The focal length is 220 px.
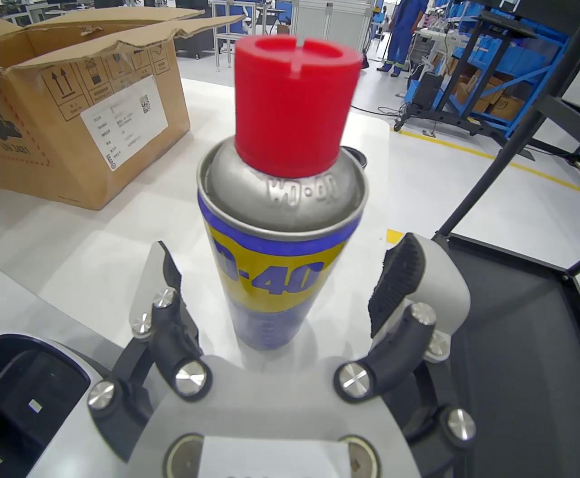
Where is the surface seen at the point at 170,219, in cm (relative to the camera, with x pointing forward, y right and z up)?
(26.5, -13.3, 1.4)

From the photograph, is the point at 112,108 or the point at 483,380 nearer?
the point at 112,108

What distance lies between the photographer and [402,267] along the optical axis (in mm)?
86

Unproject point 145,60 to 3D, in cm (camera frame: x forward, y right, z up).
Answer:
(27.3, -17.7, 22.7)

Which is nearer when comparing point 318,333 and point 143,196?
point 318,333

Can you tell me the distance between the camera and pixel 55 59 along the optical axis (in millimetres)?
135

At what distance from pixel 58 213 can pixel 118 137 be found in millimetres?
121

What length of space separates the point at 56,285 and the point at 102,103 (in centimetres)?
20.1

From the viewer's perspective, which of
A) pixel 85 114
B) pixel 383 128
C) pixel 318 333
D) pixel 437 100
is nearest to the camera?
pixel 318 333

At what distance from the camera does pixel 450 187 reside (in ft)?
4.926

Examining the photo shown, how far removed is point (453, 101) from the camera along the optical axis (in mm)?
2191

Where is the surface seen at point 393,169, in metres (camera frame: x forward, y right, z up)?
(1.605, 0.865, 0.469)

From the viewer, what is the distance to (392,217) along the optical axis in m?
1.256

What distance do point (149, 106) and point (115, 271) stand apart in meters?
0.235

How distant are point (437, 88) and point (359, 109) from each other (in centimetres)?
77.6

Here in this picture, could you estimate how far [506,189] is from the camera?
1541 millimetres

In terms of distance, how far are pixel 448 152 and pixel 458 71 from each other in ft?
2.473

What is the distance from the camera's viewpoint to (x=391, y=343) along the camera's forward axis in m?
0.066

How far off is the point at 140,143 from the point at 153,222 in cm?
12.8

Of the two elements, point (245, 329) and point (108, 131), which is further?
point (108, 131)

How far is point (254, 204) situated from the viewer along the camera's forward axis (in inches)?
2.71

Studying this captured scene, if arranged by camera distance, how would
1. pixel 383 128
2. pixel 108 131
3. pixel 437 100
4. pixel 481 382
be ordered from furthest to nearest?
pixel 437 100 > pixel 383 128 > pixel 481 382 > pixel 108 131

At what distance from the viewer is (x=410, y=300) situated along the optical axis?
75 millimetres
